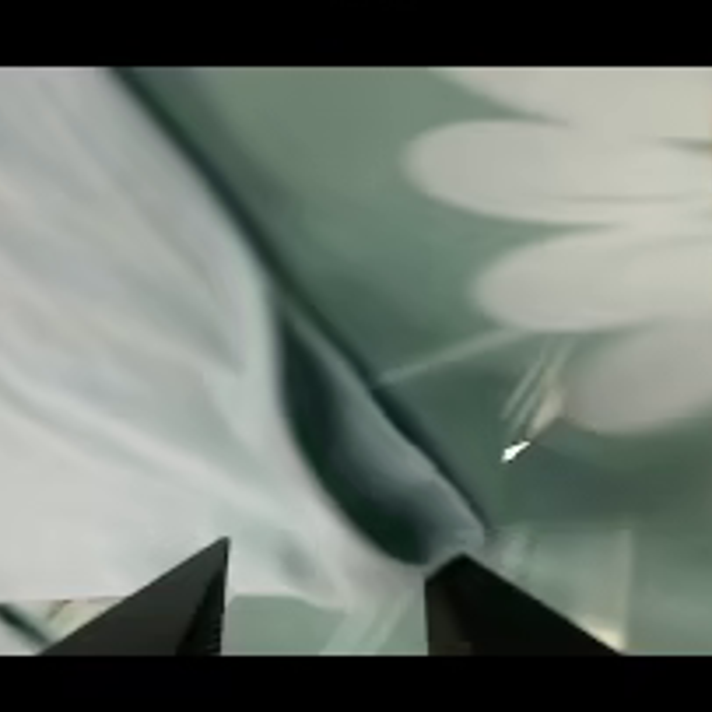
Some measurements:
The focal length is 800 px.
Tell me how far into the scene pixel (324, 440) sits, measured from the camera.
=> 17.4 cm
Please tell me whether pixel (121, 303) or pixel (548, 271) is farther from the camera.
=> Pixel (121, 303)
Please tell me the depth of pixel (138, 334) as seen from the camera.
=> 19.0 cm
